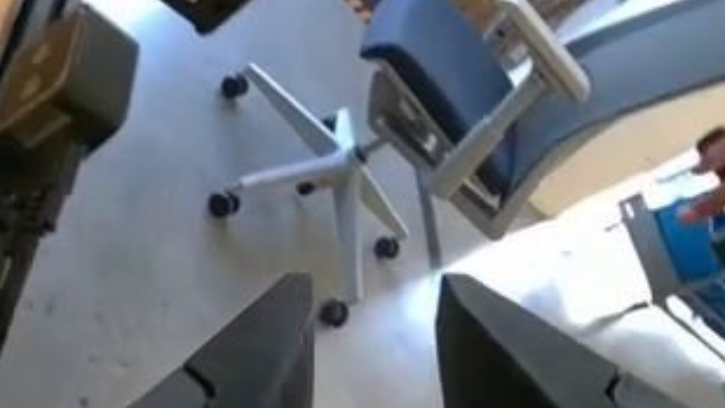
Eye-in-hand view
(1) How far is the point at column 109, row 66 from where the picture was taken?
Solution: Roughly 0.25 metres.
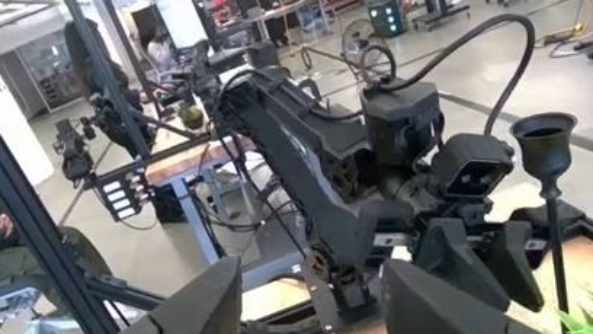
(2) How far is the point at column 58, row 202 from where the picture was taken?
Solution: Roughly 3.95 metres.
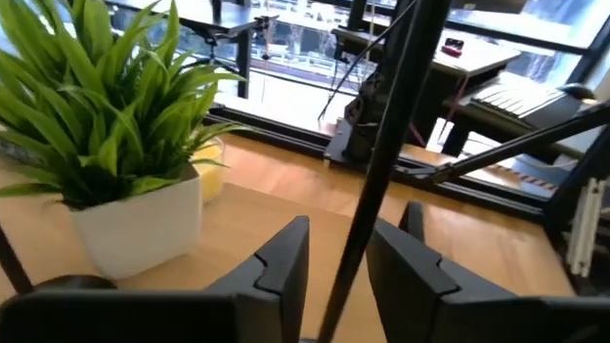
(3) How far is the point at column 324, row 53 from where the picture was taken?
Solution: Roughly 3.24 metres.
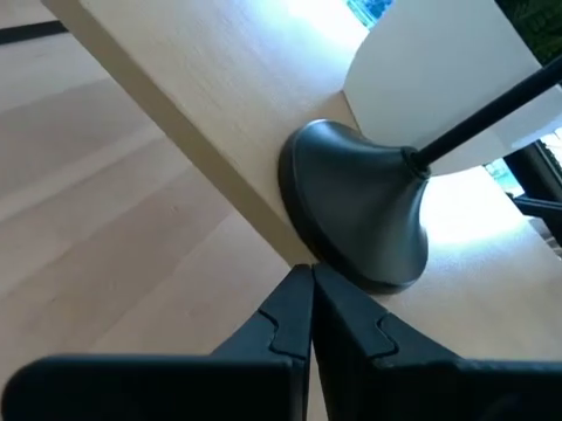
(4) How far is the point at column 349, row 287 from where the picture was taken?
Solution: Roughly 0.09 metres.
